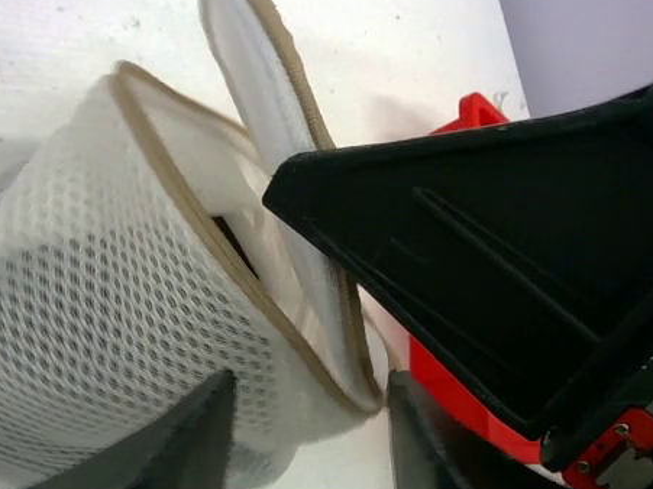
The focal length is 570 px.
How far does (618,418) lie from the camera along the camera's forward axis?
9.2 centimetres

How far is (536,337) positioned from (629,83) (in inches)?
29.27

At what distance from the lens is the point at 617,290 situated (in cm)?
10.0

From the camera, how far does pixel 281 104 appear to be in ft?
0.45

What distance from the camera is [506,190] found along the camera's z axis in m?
0.11

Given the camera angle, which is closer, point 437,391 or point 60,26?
point 60,26

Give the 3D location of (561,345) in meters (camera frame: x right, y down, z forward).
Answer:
(0.045, 0.019, 0.106)

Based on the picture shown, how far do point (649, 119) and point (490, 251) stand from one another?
36mm

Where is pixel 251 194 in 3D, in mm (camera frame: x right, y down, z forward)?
(-35, -23, 266)

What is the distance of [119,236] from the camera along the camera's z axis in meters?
0.15

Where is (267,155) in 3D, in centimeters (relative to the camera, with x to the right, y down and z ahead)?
(-1.5, -2.2, 14.5)

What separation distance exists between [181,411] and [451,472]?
56 millimetres

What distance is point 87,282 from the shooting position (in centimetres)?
15.7

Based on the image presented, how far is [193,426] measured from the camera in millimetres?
103

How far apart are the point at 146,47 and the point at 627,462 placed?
327 mm

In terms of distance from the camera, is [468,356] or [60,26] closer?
[468,356]

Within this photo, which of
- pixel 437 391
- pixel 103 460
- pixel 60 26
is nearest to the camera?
pixel 103 460

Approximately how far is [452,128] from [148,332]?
37.1 centimetres

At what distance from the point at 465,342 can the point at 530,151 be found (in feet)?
0.13

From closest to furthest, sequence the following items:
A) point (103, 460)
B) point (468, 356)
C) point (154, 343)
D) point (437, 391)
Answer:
point (103, 460) → point (468, 356) → point (154, 343) → point (437, 391)

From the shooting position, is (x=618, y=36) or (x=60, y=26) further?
(x=618, y=36)

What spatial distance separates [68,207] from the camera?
6.23 inches

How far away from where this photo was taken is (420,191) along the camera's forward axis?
0.12 m
